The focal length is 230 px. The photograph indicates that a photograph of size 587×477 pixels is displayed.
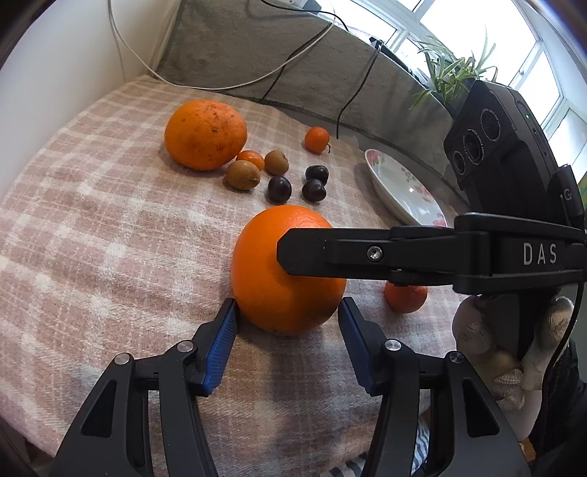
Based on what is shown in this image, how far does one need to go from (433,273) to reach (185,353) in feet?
0.30

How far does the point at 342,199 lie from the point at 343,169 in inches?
2.85

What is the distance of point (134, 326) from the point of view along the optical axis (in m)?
0.09

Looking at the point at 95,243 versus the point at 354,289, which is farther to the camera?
the point at 354,289

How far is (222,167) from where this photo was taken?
0.20 m

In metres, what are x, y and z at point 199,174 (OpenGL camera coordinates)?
(-0.079, 0.060, -0.179)

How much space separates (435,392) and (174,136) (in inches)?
8.81

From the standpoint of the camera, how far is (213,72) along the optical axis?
0.948ft

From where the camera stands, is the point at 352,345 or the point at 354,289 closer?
the point at 352,345

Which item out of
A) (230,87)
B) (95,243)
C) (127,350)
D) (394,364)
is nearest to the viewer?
(394,364)

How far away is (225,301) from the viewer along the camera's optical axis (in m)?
0.12

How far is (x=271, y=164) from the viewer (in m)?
0.22

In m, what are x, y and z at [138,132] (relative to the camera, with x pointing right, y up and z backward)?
(-0.158, 0.116, -0.176)

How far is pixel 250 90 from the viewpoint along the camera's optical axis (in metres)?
0.33

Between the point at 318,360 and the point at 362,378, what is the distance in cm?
6.3

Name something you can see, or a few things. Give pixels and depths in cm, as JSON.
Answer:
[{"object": "floral plate", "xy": [399, 183], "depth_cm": 35.7}]

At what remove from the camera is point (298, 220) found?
115mm

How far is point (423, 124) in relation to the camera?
371 mm
